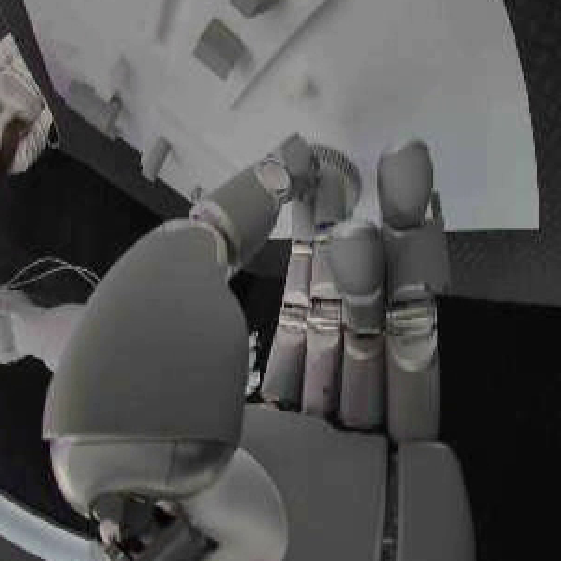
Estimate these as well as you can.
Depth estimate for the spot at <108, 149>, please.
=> 371 mm.
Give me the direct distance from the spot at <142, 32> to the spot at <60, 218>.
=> 1369 mm.
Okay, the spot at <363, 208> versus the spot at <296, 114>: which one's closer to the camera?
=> The spot at <296, 114>.
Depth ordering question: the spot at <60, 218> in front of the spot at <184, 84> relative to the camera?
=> No.
